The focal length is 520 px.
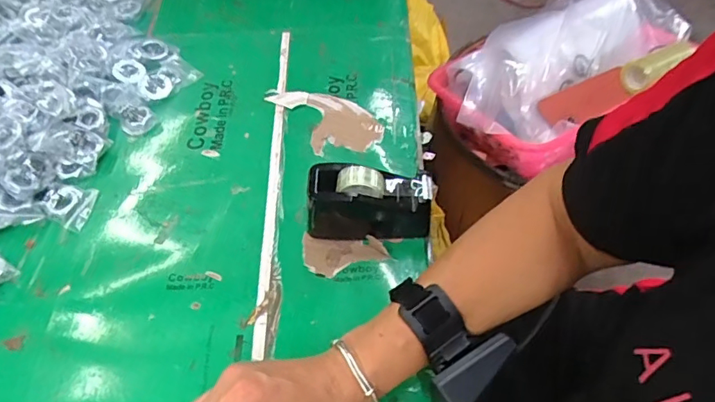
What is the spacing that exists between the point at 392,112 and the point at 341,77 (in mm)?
88

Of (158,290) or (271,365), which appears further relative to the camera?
(158,290)

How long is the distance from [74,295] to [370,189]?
277 mm

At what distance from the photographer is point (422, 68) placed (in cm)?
101.4

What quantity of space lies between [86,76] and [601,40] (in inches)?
26.66

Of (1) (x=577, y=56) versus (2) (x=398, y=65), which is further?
(1) (x=577, y=56)

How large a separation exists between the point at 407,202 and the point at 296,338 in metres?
0.153

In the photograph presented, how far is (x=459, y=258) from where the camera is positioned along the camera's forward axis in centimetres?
39.2

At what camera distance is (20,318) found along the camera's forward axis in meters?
0.446

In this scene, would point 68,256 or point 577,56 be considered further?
point 577,56

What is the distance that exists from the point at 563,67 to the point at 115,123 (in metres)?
0.585

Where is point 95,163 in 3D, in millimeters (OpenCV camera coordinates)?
(-270, -39, 538)

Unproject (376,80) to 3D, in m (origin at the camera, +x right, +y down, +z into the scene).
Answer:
(0.022, -0.141, 0.602)

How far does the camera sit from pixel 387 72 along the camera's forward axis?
0.610 m

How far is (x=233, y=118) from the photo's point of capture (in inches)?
22.62

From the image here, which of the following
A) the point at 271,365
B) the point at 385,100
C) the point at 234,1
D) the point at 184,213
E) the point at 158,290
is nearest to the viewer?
the point at 271,365

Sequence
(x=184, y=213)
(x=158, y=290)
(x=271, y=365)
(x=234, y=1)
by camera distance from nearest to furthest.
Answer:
(x=271, y=365) → (x=158, y=290) → (x=184, y=213) → (x=234, y=1)

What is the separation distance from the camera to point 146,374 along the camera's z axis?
0.422 m

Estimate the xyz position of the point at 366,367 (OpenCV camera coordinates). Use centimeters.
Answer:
(0.7, 11.5, 35.6)

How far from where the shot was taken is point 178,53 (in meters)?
0.627

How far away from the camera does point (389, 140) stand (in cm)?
55.6

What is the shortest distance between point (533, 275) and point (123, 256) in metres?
0.365

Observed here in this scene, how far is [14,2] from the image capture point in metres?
0.663
